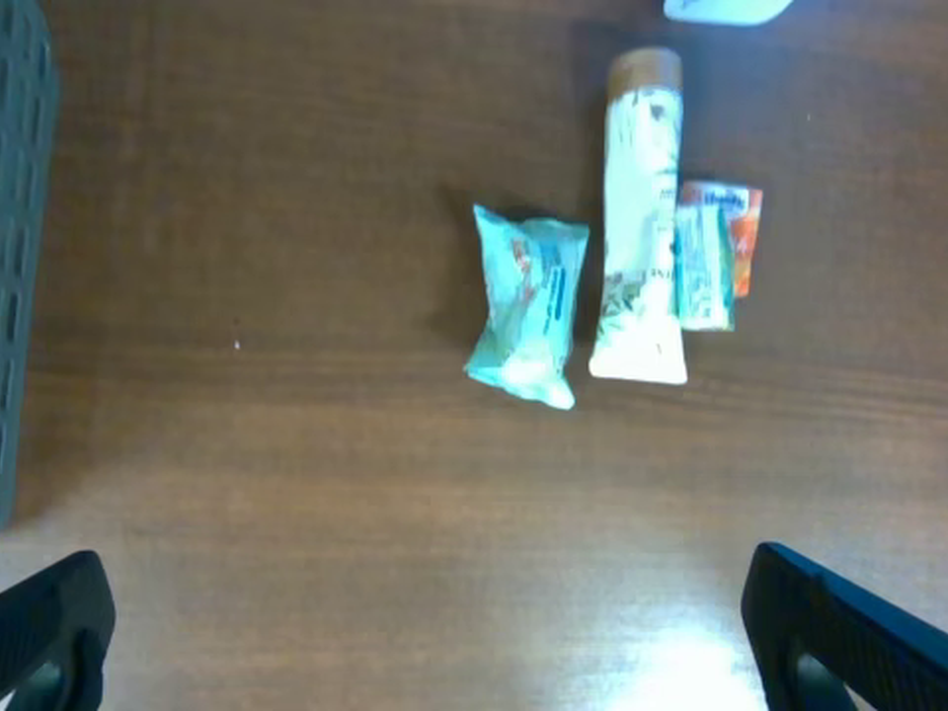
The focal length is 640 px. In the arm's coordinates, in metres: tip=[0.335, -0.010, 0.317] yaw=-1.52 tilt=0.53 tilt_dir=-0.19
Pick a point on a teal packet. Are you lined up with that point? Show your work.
Teal packet: pixel (534, 249)
Spot straight below the gripper: (364, 435)
Gap right in the image ≈ 0.100 m
Gap up in the image ≈ 0.115 m
Image right, in the arm's axes = (cos(yaw), sin(yaw)) = (cos(-1.52), sin(-1.52)) = (0.051, -0.999)
Image up, in the arm's axes = (-sin(yaw), cos(yaw)) = (0.999, 0.051)
Move = gap right * image right + gap up * image up = 0.100 * (0.051, -0.999) + 0.115 * (0.999, 0.051) = (0.120, -0.094) m
Target = tip + move = (0.335, -0.010) + (0.120, -0.094) = (0.455, -0.104) m
Length of the move = sqrt(0.120^2 + (-0.094)^2) = 0.152 m
Lined up (within 0.02 m)? 0.152 >= 0.02, so no
